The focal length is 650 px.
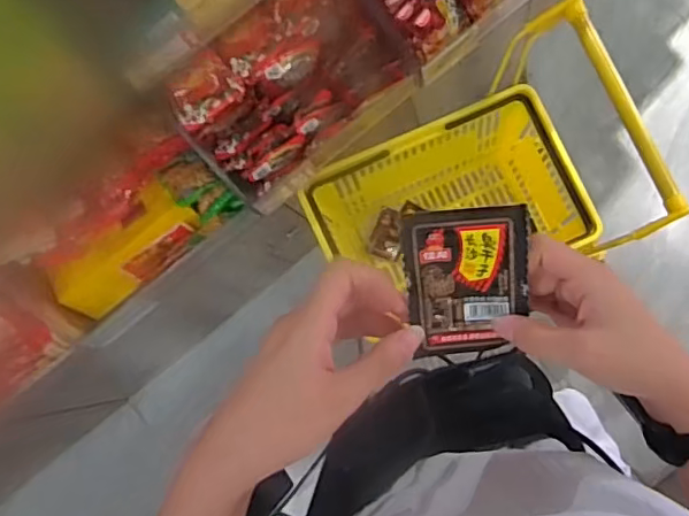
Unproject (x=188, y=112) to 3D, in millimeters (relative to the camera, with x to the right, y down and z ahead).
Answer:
(-193, -187, 902)

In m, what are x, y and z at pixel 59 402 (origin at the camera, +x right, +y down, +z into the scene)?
(-0.596, 0.316, 1.530)

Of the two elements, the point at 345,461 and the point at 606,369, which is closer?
the point at 606,369

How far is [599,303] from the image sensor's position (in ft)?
1.132

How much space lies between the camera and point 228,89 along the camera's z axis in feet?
2.940

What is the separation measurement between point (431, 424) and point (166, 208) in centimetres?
59.0

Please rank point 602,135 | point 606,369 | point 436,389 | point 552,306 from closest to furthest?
point 606,369 < point 552,306 < point 436,389 < point 602,135

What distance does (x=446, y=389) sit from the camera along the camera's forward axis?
0.531 meters

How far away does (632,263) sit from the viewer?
1374 mm

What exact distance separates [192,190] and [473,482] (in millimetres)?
643

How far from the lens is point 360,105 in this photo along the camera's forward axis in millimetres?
902

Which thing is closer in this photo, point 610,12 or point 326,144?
point 326,144

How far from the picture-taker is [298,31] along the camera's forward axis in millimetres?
885

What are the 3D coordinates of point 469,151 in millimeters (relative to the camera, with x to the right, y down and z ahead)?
(232, -195, 1165)

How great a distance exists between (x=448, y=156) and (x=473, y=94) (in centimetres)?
16.9

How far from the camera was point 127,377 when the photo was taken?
5.183ft

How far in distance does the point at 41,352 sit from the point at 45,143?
277mm

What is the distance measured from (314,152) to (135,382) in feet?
2.930

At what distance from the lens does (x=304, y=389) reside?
1.129 ft

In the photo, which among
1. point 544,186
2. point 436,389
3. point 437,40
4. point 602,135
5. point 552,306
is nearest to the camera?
point 552,306

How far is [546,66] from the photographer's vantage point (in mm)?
1409

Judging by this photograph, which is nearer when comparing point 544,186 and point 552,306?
point 552,306

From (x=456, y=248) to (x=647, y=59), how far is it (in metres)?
1.324
